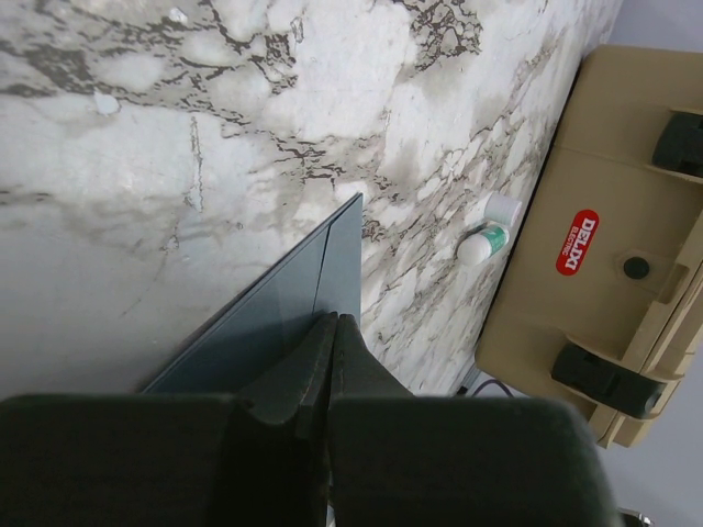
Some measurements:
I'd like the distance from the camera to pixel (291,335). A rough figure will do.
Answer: 13 cm
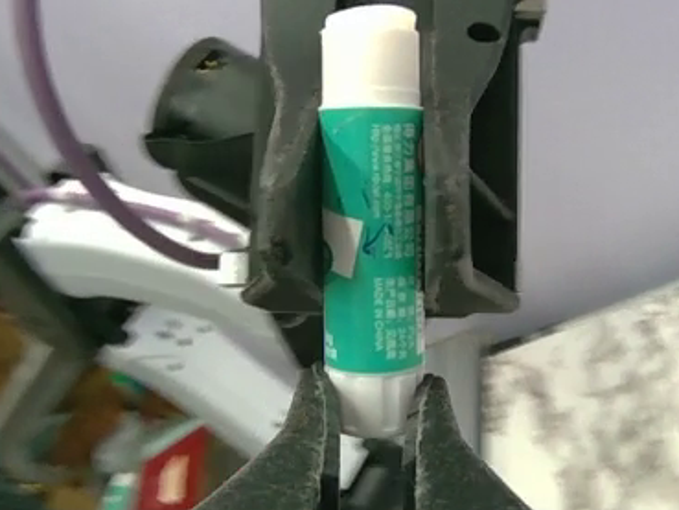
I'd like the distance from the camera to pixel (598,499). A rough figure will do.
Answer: 56 cm
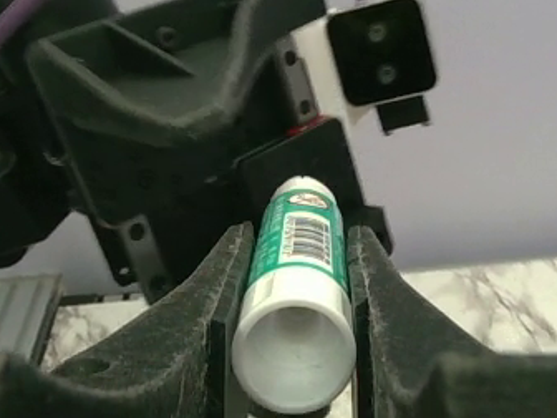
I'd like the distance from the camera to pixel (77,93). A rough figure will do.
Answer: 17 cm
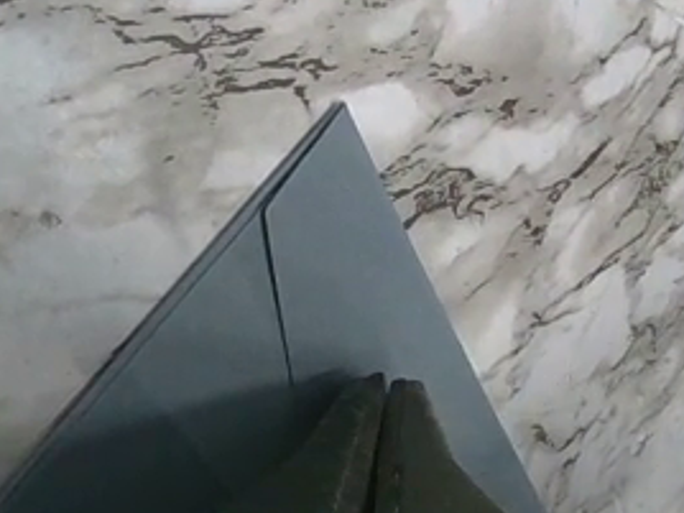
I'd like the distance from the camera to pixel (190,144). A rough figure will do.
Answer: 11 cm
